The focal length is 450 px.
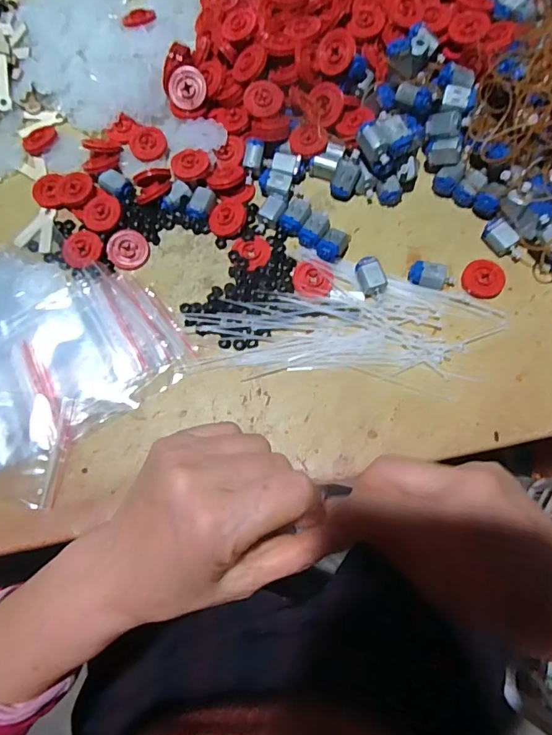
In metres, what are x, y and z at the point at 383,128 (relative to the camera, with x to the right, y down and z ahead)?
(0.084, -0.185, 0.358)

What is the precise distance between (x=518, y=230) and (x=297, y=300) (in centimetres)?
18.6

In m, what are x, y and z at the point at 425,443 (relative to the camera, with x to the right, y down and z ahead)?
(0.109, 0.056, 0.331)

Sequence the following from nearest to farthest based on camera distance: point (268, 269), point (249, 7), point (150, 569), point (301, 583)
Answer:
point (150, 569), point (268, 269), point (249, 7), point (301, 583)

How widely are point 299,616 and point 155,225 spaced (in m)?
0.39

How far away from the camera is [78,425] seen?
33.7 cm

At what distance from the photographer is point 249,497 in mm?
200

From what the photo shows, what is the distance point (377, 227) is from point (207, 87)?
0.19 m

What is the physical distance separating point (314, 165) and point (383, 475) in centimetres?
28.0

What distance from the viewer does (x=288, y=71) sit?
0.39m

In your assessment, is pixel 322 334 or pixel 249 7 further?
pixel 249 7

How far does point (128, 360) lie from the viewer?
0.35 m

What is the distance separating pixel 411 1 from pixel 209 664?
0.58 metres

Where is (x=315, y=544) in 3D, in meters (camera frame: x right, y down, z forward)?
(0.019, 0.088, 0.223)

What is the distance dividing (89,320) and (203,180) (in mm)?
153

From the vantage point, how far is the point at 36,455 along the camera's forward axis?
329mm

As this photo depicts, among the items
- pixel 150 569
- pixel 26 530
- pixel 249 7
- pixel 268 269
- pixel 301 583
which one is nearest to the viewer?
pixel 150 569

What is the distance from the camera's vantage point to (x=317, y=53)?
38.2 centimetres

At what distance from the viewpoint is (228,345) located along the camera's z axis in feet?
1.18

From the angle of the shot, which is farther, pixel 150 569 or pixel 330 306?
pixel 330 306

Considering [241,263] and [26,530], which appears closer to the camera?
[26,530]

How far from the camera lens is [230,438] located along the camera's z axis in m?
0.24

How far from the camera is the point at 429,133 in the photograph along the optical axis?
38.8 cm
